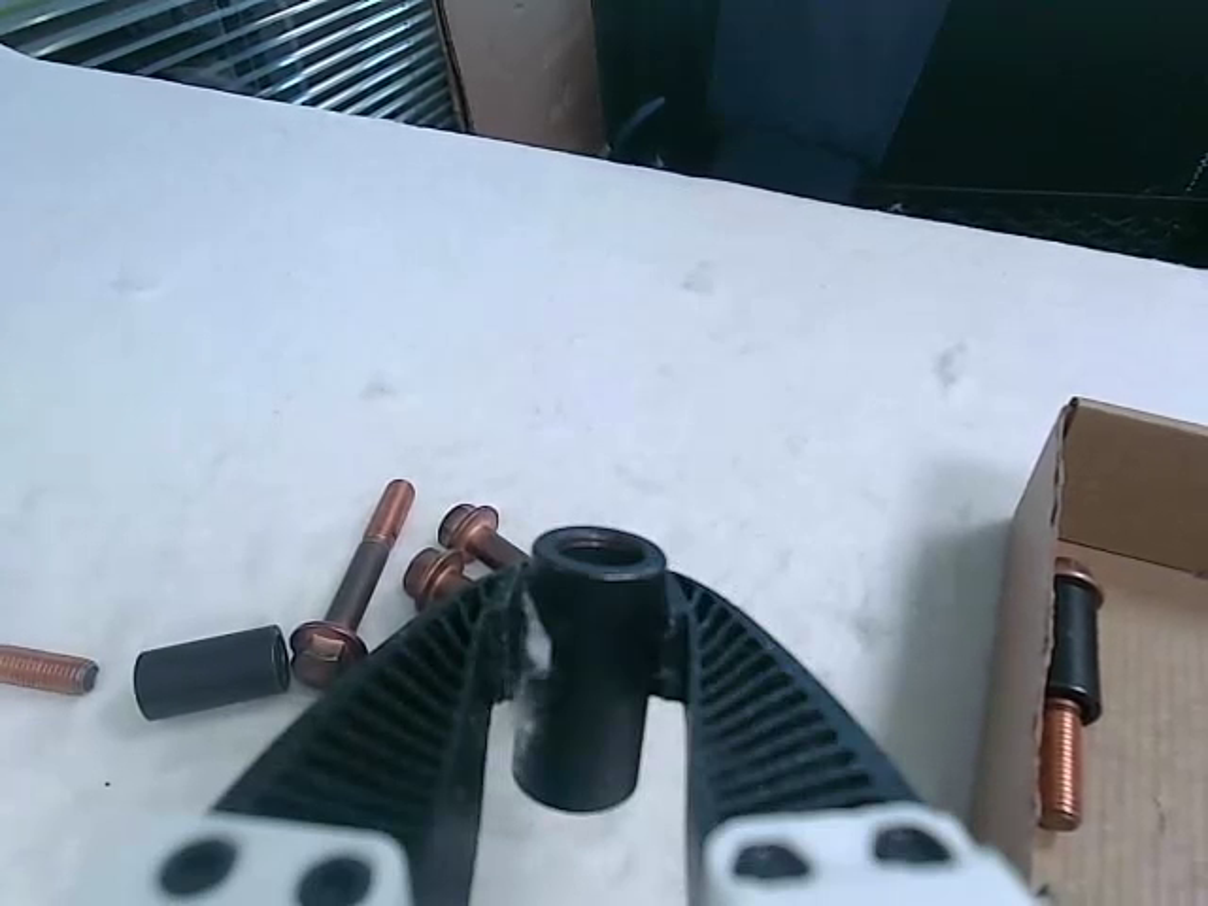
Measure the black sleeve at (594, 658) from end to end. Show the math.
Real size: about 4.4 cm
Opposite edges: (584, 811), (604, 529)
Size in the image = sqrt((604 - 584)^2 + (811 - 529)^2) = 283 px
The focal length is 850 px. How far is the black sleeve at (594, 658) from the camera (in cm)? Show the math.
Depth = focal length * real size / size in the image = 850 * 4.4 / 283 = 13.2 cm
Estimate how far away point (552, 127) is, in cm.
169.8
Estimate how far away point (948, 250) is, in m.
0.400
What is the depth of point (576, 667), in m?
0.126
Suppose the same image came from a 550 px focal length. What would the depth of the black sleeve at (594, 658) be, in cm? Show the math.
Depth = focal length * real size / size in the image = 550 * 4.4 / 283 = 8.6 cm
